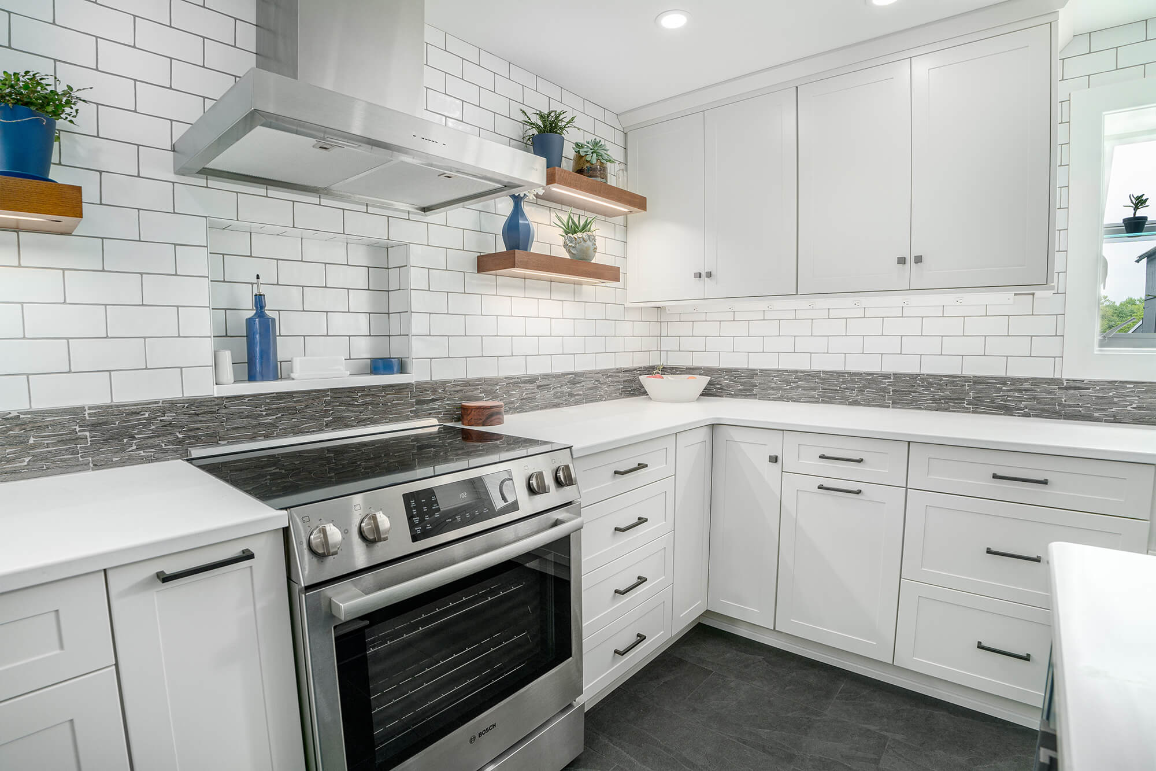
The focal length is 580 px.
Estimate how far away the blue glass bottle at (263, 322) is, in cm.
186.6
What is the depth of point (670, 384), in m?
3.102
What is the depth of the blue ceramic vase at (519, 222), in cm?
244.7
